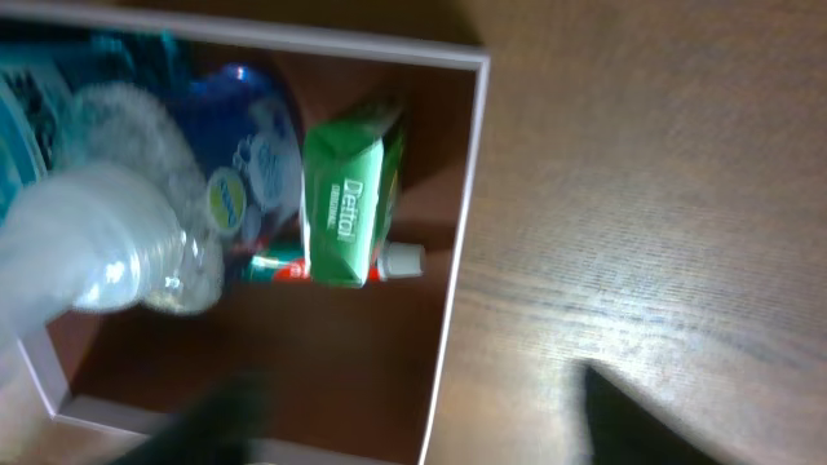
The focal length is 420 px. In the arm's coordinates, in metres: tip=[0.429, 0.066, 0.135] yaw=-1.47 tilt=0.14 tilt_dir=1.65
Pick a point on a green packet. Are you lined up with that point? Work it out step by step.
Green packet: pixel (354, 144)
Going straight down, the gripper lands at: (449, 188)
Error right in the image ≈ -0.026 m
Error up in the image ≈ 0.042 m
Image right, in the arm's axes = (cos(yaw), sin(yaw)) = (cos(-1.47), sin(-1.47)) = (0.101, -0.995)
Image up, in the arm's axes = (-sin(yaw), cos(yaw)) = (0.995, 0.101)
Move = error right × image right + error up × image up = -0.026 × (0.101, -0.995) + 0.042 × (0.995, 0.101) = (0.039, 0.030) m
Target = tip + move = (0.429, 0.066) + (0.039, 0.030) = (0.468, 0.096) m
Distance to move = √(0.039² + 0.030²) = 0.049 m
Lined up (within 0.02 m)? 0.049 ≥ 0.02, so no
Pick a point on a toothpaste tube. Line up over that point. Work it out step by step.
Toothpaste tube: pixel (277, 264)
Going straight down, the gripper lands at: (449, 188)
Error right in the image ≈ -0.095 m
Error up in the image ≈ -0.045 m
Image right, in the arm's axes = (cos(yaw), sin(yaw)) = (cos(-1.47), sin(-1.47)) = (0.101, -0.995)
Image up, in the arm's axes = (-sin(yaw), cos(yaw)) = (0.995, 0.101)
Move = error right × image right + error up × image up = -0.095 × (0.101, -0.995) + (-0.045) × (0.995, 0.101) = (-0.054, 0.090) m
Target = tip + move = (0.429, 0.066) + (-0.054, 0.090) = (0.375, 0.156) m
Distance to move = √((-0.054)² + 0.090²) = 0.105 m
Lined up before moving (within 0.02 m)? 0.105 ≥ 0.02, so no
